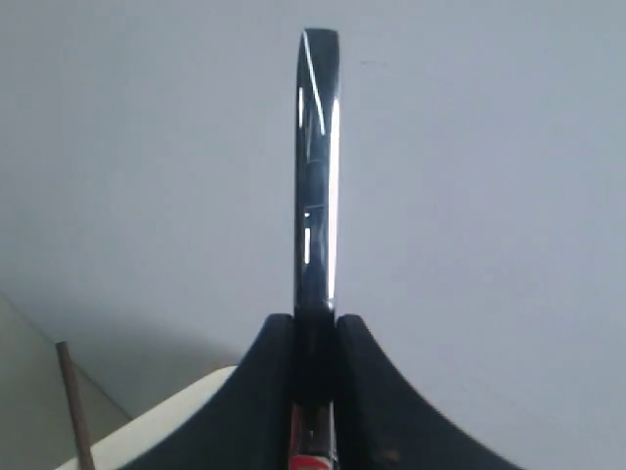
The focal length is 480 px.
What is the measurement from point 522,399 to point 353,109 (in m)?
0.18

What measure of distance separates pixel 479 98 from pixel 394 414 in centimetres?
19.5

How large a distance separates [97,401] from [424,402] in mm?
425

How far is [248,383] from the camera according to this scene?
0.08 m

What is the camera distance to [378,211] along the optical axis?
275mm

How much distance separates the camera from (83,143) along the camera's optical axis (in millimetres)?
390

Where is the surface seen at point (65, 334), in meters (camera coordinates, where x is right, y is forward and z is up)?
(-0.227, 0.449, -0.109)

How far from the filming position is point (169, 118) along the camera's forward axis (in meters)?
0.34

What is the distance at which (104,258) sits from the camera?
0.41m

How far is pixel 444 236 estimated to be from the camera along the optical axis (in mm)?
259

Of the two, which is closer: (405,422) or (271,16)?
(405,422)

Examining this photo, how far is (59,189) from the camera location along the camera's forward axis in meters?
0.42

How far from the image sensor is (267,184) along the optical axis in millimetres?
310

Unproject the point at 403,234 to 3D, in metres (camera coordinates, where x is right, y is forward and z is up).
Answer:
(0.052, 0.270, -0.011)

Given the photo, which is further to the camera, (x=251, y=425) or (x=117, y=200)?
(x=117, y=200)

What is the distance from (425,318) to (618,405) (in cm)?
9.8

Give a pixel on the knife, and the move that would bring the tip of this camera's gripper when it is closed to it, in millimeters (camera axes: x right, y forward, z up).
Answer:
(315,176), offset (-1, -21, 42)

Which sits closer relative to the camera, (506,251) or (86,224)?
(506,251)
